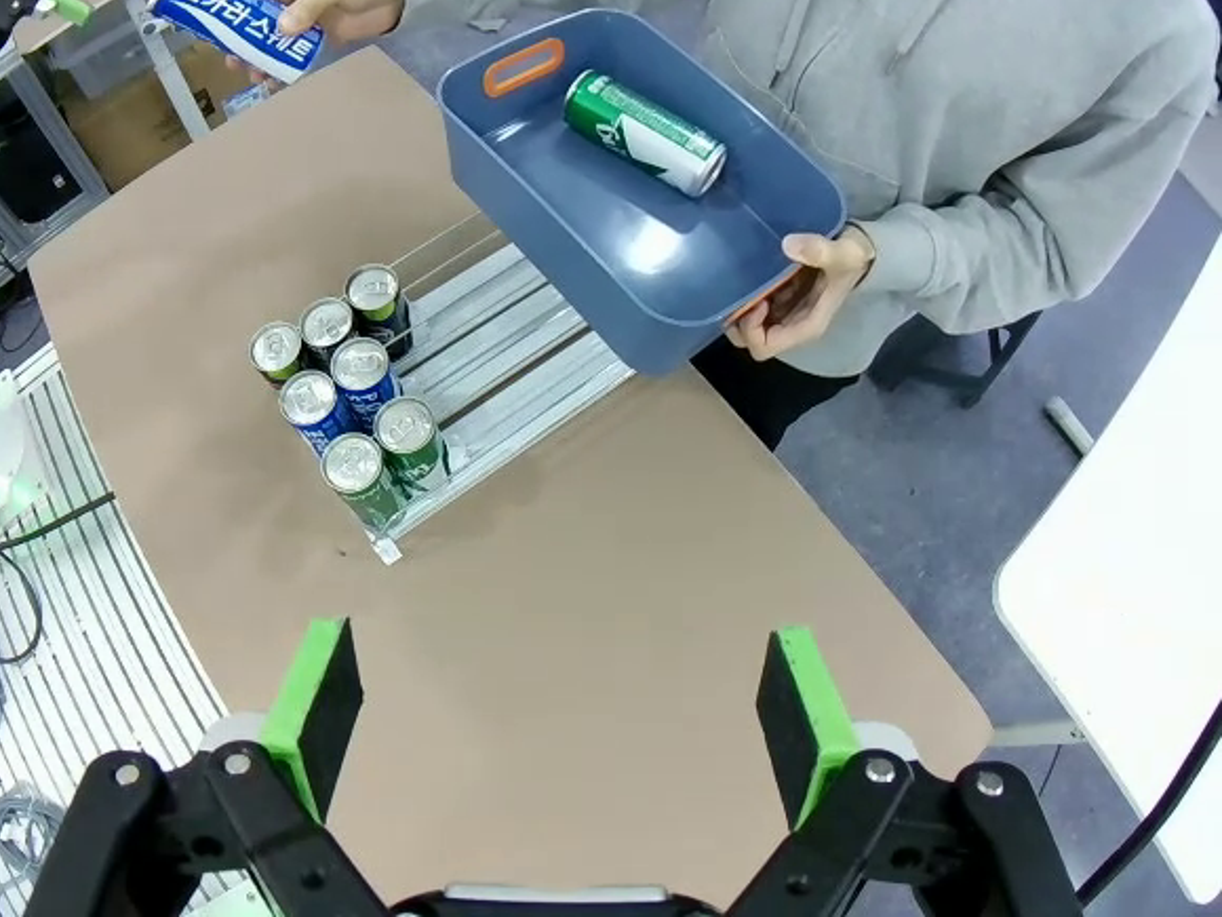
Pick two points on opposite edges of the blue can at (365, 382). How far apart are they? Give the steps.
Actual span ≈ 4.7 cm
Edges: (341, 395), (390, 371)
Span in pixels = √((390 - 341)² + (395 - 371)²) = 55 px
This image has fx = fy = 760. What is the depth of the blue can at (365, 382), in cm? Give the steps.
Depth = focal length × actual span / span in pixels = 760 × 4.7 / 55 = 64.9 cm
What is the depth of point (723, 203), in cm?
61.0
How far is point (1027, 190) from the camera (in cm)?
51.8
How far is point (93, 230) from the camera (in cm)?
88.5
